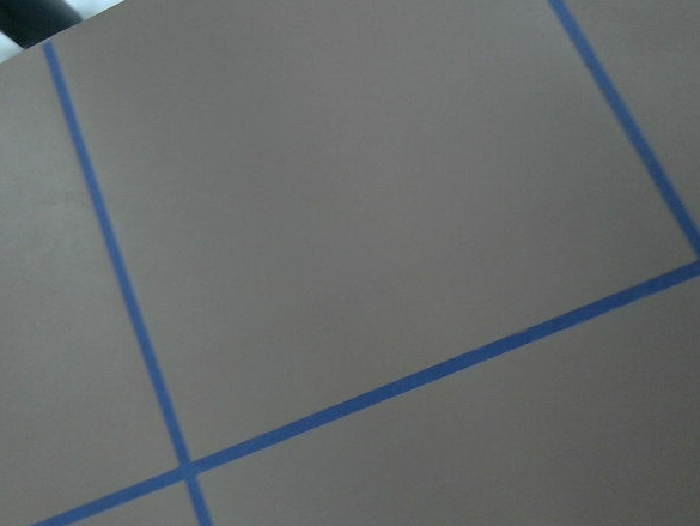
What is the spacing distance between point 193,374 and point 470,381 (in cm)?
21.1

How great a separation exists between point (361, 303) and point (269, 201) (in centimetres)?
11.1

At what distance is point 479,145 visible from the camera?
42.3 centimetres

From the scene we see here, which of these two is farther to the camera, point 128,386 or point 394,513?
point 128,386

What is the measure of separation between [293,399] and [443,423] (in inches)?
4.36

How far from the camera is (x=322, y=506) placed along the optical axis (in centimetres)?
39.9

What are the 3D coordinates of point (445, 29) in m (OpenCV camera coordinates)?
(0.076, -0.185, 0.444)

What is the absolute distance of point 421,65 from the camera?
1.451 ft

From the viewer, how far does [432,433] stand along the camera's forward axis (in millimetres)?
395

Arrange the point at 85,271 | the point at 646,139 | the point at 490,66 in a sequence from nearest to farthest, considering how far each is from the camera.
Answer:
1. the point at 646,139
2. the point at 490,66
3. the point at 85,271

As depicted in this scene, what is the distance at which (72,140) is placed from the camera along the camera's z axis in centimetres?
48.5

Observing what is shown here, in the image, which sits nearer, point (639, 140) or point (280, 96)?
point (639, 140)

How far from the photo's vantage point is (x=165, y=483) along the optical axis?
0.42m

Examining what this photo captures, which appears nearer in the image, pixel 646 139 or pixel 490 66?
pixel 646 139

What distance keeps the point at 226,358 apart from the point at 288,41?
0.27m

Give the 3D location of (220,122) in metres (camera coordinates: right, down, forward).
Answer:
(-0.108, -0.117, 0.464)

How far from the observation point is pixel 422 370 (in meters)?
0.40

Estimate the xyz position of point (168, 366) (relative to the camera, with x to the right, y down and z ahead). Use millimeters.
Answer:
(-143, 81, 435)

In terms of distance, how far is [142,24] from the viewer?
1.617 ft

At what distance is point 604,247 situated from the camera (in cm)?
39.5

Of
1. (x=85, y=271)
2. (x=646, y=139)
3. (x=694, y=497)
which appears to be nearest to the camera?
(x=694, y=497)

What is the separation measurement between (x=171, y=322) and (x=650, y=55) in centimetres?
41.4

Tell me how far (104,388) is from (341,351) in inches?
7.66
